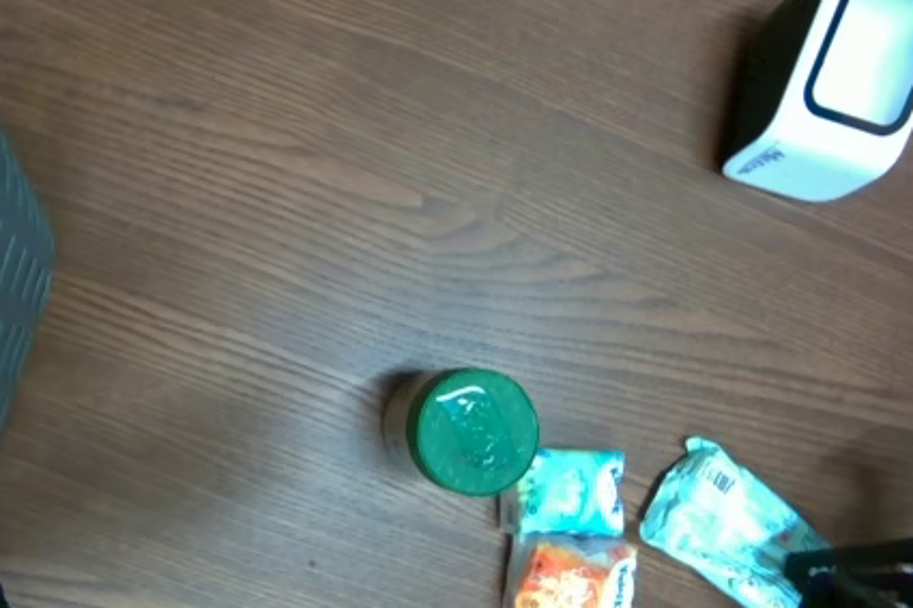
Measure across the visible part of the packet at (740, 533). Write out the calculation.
Physical span ≈ 7.0 cm
Edge pixels: (707, 578), (771, 492)
Span in pixels = √((771 - 707)² + (578 - 492)²) = 107 px
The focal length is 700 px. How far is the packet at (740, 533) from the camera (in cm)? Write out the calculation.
Depth = focal length × physical span / span in pixels = 700 × 7.0 / 107 = 45.8 cm
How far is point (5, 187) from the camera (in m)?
0.25
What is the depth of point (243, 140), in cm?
42.5
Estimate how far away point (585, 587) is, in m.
0.41
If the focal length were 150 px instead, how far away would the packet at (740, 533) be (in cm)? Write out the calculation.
Depth = focal length × physical span / span in pixels = 150 × 7.0 / 107 = 9.8 cm
